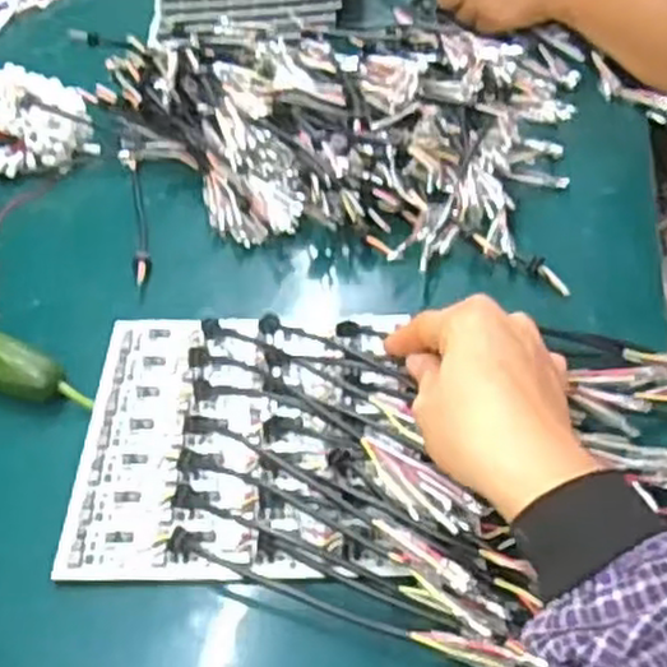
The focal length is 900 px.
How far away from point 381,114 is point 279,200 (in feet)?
0.333

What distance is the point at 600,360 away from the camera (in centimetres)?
50.3

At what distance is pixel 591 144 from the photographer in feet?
2.175

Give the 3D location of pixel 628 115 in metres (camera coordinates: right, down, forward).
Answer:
(0.224, -0.166, 0.688)

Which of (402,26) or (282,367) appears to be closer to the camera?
(282,367)

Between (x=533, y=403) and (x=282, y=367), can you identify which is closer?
(x=533, y=403)

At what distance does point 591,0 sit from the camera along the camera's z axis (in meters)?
0.712

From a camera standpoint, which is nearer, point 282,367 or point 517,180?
point 282,367

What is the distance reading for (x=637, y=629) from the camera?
31.6 cm

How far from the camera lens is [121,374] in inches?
20.42

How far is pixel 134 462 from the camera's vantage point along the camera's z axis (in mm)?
474

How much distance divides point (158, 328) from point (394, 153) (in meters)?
0.192

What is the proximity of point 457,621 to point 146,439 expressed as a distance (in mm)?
192

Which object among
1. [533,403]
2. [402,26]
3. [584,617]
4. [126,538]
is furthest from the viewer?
[402,26]

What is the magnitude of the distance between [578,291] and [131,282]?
11.15 inches

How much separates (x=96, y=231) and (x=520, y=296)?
29.8cm

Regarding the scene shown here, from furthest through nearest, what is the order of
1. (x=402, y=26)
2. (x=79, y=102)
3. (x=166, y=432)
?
(x=402, y=26)
(x=79, y=102)
(x=166, y=432)

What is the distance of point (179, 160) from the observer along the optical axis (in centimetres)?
67.9

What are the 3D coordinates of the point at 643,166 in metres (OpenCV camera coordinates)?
(0.219, -0.118, 0.642)

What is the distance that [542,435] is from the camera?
15.34 inches

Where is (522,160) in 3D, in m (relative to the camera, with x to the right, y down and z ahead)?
(0.133, -0.123, 0.639)

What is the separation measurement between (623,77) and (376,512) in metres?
0.448

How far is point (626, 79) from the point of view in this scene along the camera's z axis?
2.316 ft
